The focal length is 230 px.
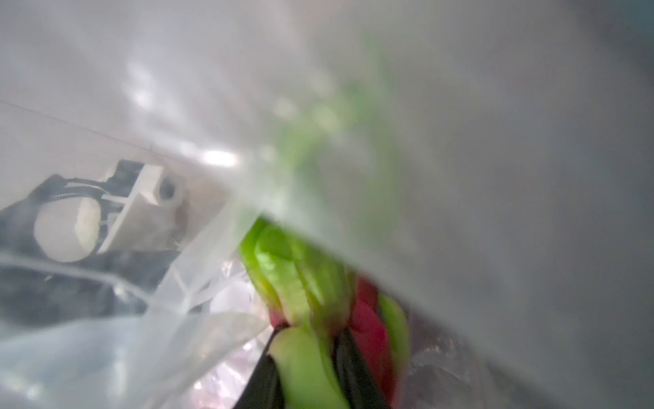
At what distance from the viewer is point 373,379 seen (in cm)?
6.6

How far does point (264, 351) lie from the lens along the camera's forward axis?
0.080 meters

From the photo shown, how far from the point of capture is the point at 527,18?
134 millimetres

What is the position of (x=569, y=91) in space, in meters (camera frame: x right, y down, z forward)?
(0.126, -0.052, 0.113)

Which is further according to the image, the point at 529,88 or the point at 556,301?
the point at 529,88

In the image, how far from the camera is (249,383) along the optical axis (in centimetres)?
7.0

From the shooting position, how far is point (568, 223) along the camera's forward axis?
10.4cm

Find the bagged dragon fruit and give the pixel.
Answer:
[368, 319]

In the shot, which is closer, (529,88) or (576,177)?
(576,177)

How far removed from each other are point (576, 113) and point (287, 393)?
167 millimetres

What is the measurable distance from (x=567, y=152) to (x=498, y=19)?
0.096 meters

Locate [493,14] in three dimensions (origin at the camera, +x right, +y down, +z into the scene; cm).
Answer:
(11.7, -11.7, 15.0)

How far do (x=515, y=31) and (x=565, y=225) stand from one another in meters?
0.111

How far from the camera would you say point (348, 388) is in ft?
0.216

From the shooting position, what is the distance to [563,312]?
0.324 ft

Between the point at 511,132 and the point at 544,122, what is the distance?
13mm

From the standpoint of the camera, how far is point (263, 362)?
76 mm
